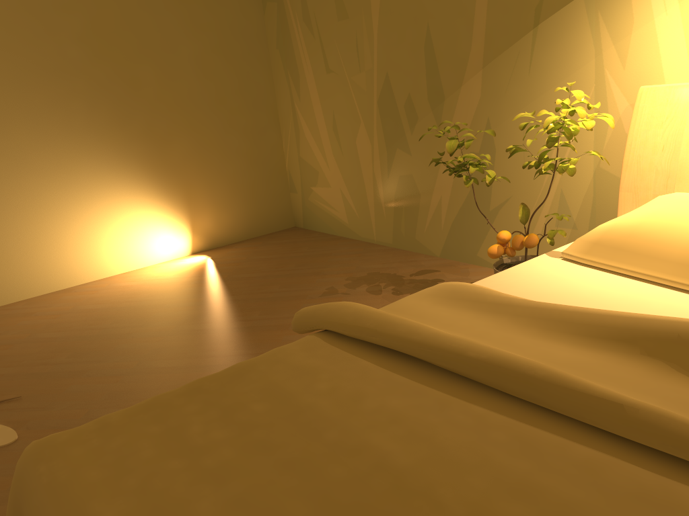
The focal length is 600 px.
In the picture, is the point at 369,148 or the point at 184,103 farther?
the point at 184,103

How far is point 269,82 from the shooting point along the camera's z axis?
4.45 metres

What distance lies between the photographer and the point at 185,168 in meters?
4.18

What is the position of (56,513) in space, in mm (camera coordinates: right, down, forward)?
(-470, 418, 973)

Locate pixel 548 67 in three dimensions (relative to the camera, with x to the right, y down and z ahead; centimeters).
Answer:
(89, -84, 262)

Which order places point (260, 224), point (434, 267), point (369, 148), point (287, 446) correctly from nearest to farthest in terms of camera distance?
point (287, 446) → point (434, 267) → point (369, 148) → point (260, 224)

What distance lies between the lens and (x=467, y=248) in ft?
10.8

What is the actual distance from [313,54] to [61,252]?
2.08 meters

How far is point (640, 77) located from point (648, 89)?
99mm

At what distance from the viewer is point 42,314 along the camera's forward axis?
336 centimetres

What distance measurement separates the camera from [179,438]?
1135mm

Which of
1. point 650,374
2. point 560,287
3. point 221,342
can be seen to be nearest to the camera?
point 650,374

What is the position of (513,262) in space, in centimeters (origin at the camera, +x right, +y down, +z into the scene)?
(72, 2, 253)

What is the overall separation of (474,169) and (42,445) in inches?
73.1

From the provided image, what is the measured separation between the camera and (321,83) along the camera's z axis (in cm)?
399

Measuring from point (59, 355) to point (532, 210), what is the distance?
7.64 ft

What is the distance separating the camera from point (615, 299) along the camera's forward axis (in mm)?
1622

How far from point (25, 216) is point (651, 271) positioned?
342 centimetres

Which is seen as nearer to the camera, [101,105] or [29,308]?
[29,308]

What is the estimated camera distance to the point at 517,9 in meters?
2.67

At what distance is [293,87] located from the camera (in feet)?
14.1

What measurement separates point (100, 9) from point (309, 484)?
12.0 feet

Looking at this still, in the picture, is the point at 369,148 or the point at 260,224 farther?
the point at 260,224
